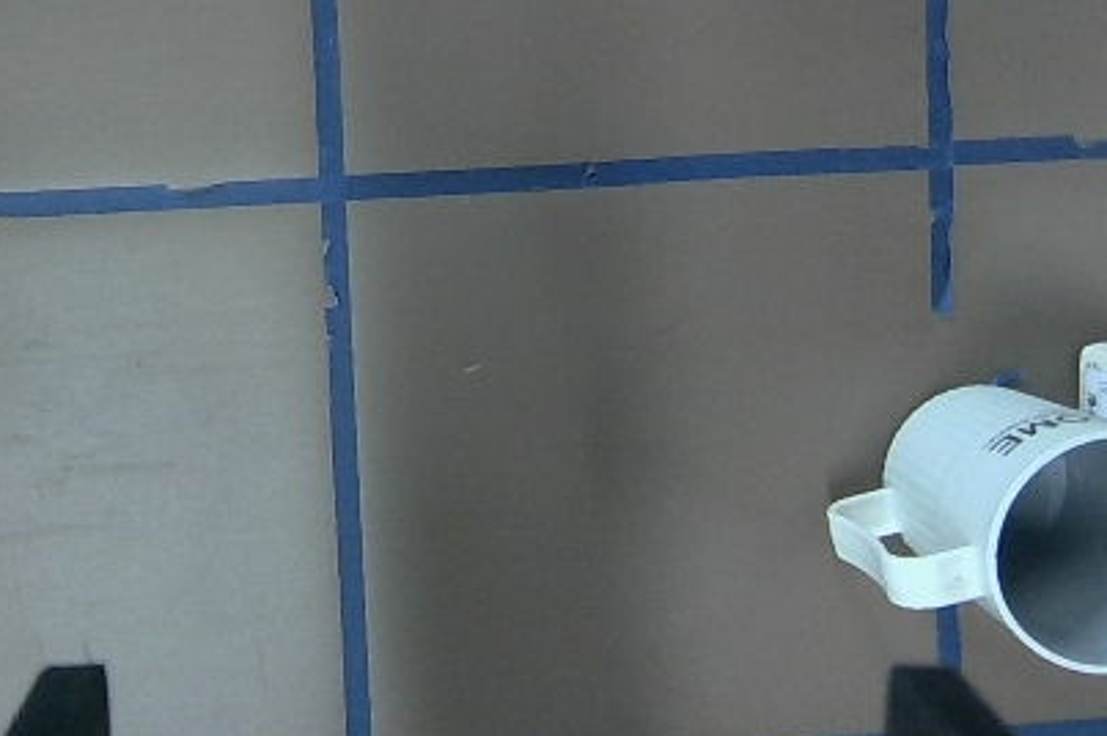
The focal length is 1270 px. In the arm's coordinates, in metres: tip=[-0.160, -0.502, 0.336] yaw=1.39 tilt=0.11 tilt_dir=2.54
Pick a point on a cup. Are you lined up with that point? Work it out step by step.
Cup: pixel (1080, 525)
Where the gripper would land: (391, 375)
Gap right in the picture ≈ 0.268 m
Gap up in the picture ≈ -0.065 m
Picture right, in the arm's axes = (cos(yaw), sin(yaw)) = (cos(1.39), sin(1.39)) = (0.180, 0.984)
Picture up, in the arm's axes = (-sin(yaw), cos(yaw)) = (-0.984, 0.180)
Move = gap right × picture right + gap up × picture up = 0.268 × (0.180, 0.984) + (-0.065) × (-0.984, 0.180) = (0.112, 0.252) m
New position = tip + move = (-0.160, -0.502) + (0.112, 0.252) = (-0.048, -0.250) m
Length of the move = √(0.112² + 0.252²) = 0.276 m
Lined up (within 0.02 m)? 0.276 ≥ 0.02, so no
